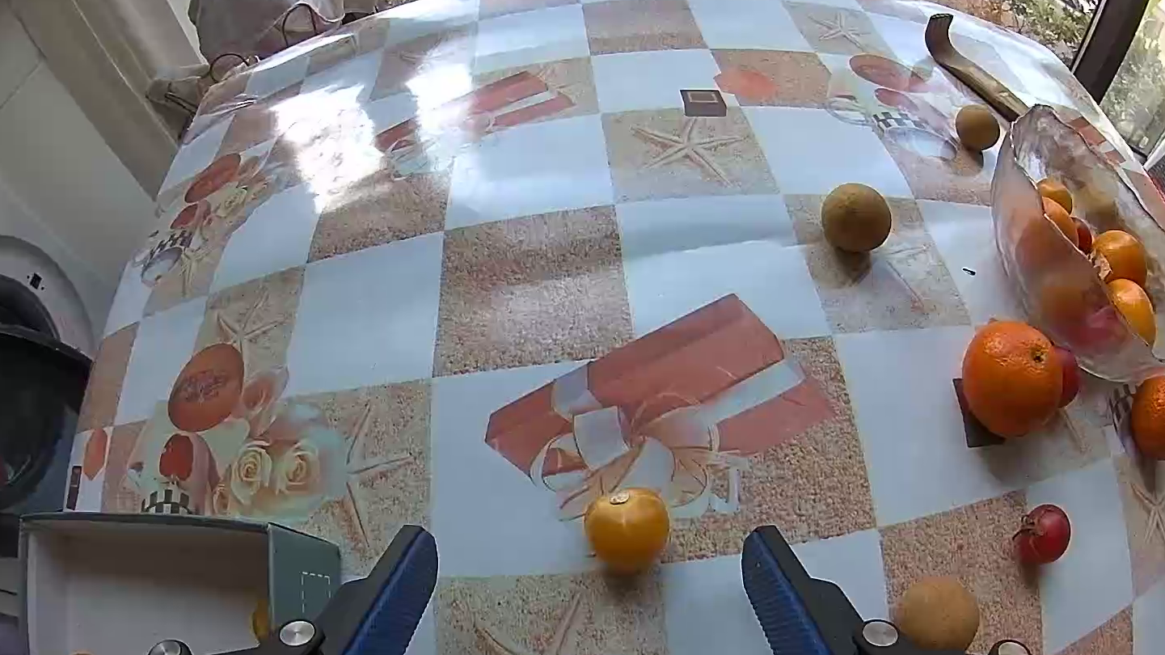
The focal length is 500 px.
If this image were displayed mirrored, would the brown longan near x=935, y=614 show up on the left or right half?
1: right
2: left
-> 2
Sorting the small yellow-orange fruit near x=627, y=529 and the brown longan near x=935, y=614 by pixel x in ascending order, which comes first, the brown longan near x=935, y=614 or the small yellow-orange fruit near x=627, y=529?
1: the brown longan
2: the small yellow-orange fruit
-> 2
